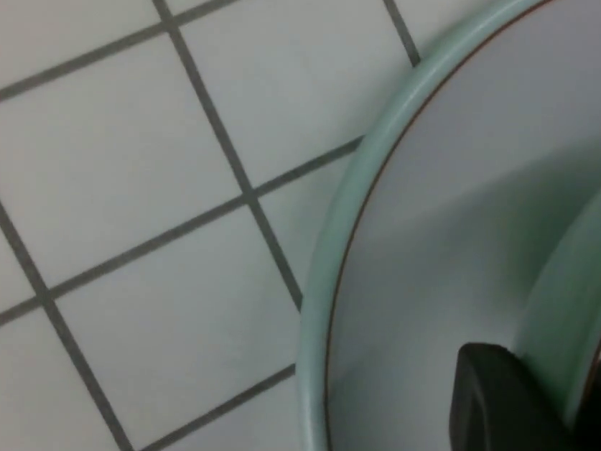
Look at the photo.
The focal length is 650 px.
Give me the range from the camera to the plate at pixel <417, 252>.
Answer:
0.134 m or so.
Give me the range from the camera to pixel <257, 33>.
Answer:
0.132 m or so.
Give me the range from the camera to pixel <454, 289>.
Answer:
0.138 m or so.
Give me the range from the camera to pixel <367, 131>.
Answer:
0.140 m or so.
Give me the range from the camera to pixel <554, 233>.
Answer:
0.145 m or so.
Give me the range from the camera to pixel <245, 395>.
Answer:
0.136 m or so.
